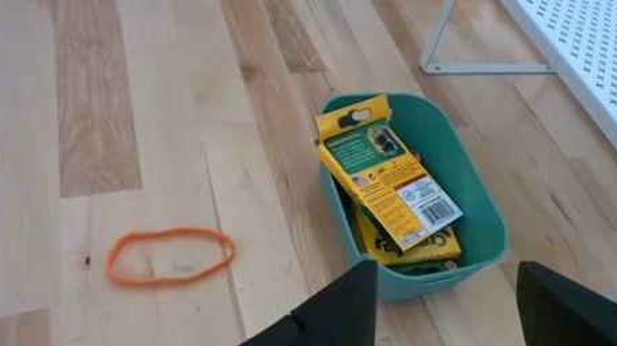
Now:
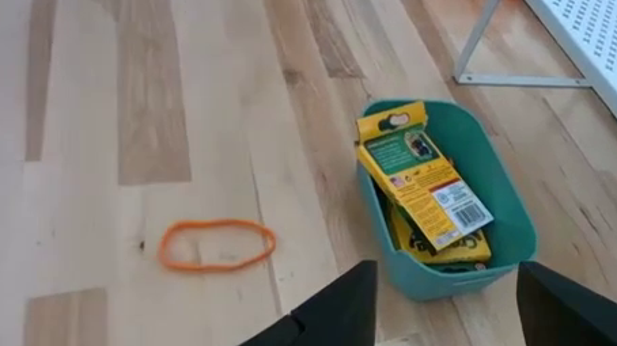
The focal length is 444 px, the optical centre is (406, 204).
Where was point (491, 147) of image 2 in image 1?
[457, 140]
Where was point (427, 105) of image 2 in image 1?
[390, 98]
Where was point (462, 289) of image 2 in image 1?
[431, 290]
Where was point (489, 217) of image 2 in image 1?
[458, 213]
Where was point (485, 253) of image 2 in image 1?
[455, 250]
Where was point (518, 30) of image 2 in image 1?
[486, 16]
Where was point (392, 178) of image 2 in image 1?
[354, 177]
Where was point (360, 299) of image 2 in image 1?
on the gripper
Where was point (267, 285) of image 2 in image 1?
[226, 297]
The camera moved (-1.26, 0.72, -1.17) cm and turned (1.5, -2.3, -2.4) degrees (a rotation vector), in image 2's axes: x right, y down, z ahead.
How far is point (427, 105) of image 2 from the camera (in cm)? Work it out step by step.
In image 1: (390, 98)
Lens distortion: small
Without the rotation = (390, 98) rotated by (-1.5, 2.3, 2.4) degrees = (412, 110)
Disparity in x = 412 - 427 = -15 px
Pixels from centre = 412 - 406 = 6 px
Depth = (focal length × move right - pixels from centre × move ahead) / disparity = (444 × (-1.26) - 6 × (-1.17)) / (-15) = (-559.44 - (-7.02)) / (-15) = -552.42 / (-15) = 36.8 cm
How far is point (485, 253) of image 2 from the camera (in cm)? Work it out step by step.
In image 1: (455, 250)
Lens distortion: small
Without the rotation = (455, 250) rotated by (-1.5, 2.3, 2.4) degrees = (471, 264)
Disparity in x = 471 - 485 = -14 px
Pixels from centre = 471 - 406 = 65 px
Depth = (focal length × move right - pixels from centre × move ahead) / disparity = (444 × (-1.26) - 65 × (-1.17)) / (-14) = (-559.44 - (-76.05)) / (-14) = -483.39 / (-14) = 34.5 cm
